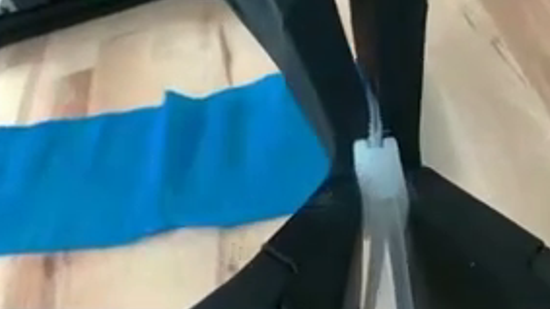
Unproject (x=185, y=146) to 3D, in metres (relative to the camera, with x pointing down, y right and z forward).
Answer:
(-0.005, -0.051, 0.370)

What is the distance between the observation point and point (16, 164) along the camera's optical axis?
16.07 inches

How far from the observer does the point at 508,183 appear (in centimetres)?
29.5

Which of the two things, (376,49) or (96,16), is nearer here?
(376,49)

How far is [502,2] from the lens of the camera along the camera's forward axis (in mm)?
377

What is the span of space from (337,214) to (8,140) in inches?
15.22

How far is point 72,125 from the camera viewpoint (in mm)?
417

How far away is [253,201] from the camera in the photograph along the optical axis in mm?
333

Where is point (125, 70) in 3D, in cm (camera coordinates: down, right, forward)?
(-5.9, -10.4, 44.3)

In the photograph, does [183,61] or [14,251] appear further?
[183,61]

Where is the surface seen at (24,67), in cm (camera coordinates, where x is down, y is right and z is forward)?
(-6.6, -18.7, 48.1)

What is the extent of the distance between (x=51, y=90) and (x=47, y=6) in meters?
0.083

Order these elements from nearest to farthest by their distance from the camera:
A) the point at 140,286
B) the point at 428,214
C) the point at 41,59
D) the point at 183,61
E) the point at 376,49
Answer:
the point at 428,214 < the point at 376,49 < the point at 140,286 < the point at 183,61 < the point at 41,59

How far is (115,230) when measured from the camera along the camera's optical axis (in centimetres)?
34.9

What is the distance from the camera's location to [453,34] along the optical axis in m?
0.372

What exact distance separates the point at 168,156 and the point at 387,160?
27.6cm

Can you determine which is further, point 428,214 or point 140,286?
point 140,286

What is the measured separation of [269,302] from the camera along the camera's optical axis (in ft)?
0.208

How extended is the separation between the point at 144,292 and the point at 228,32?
0.641 ft

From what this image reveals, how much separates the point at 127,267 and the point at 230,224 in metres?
0.056

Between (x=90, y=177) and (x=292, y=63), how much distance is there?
288mm

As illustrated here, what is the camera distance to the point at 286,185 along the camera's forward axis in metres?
0.333

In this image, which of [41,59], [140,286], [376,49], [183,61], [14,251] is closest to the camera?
[376,49]
